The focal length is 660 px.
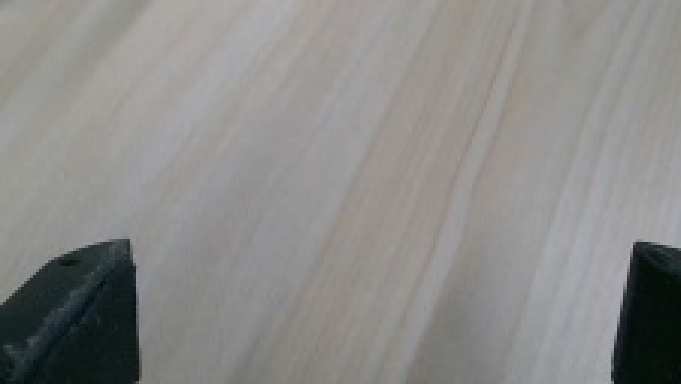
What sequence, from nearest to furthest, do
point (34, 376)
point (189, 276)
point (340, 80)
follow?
point (34, 376) < point (189, 276) < point (340, 80)

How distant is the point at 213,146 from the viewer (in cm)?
15.5

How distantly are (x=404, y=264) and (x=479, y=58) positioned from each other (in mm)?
62

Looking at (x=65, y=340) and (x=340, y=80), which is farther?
(x=340, y=80)

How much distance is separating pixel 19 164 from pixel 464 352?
107 mm

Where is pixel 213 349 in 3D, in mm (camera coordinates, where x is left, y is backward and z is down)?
(26, -132, 32)

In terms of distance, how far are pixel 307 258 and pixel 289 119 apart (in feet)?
0.119

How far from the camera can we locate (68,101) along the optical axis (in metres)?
0.157

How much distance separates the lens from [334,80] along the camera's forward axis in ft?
0.547

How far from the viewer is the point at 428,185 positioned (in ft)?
0.509

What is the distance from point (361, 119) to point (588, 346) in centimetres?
7.3

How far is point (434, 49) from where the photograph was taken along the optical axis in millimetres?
174

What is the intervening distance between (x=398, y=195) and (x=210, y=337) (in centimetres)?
5.3

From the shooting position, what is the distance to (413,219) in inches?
5.92

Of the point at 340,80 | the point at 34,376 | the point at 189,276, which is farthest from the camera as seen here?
the point at 340,80

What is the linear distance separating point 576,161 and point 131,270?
11.3 centimetres

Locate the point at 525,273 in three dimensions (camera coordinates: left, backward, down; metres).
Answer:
(-0.041, -0.147, 0.018)

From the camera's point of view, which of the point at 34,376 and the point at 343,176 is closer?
the point at 34,376

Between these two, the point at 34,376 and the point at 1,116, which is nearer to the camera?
the point at 34,376

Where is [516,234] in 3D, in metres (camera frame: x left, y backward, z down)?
(-0.040, -0.151, 0.010)

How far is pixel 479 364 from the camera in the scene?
0.447 feet

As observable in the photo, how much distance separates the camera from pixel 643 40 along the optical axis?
18.1cm

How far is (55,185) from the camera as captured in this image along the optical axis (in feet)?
0.479
